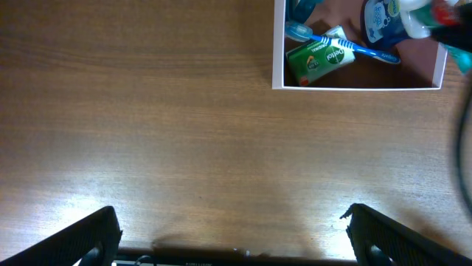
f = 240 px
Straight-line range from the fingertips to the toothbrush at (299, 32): 297 mm.
